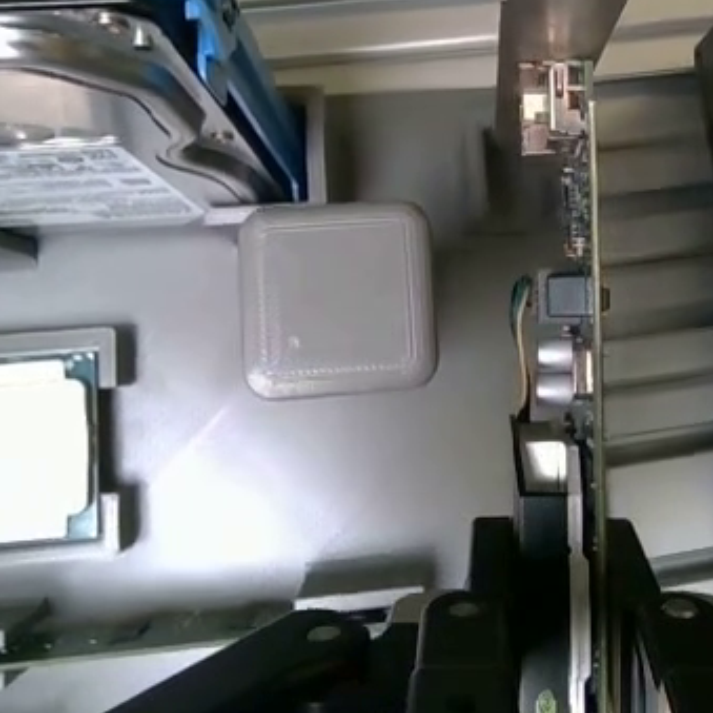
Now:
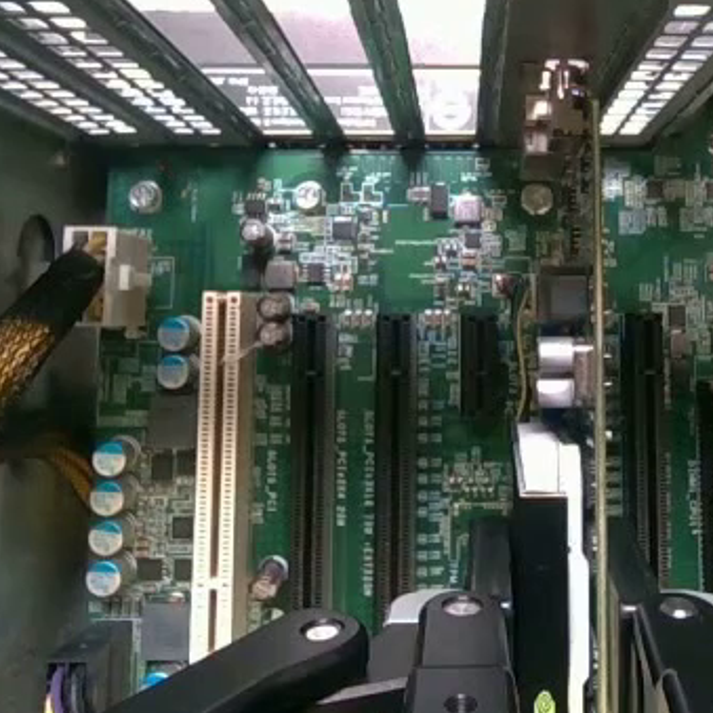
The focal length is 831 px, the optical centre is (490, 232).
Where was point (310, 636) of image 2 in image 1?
on the gripper
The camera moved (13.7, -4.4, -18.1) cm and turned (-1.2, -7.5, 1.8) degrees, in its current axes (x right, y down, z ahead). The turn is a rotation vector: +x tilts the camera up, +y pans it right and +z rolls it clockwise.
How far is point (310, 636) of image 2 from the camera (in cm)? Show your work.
Match in image 1: it moves with the camera, so can't triangulate
Depth by eye ≈ 9.3 cm
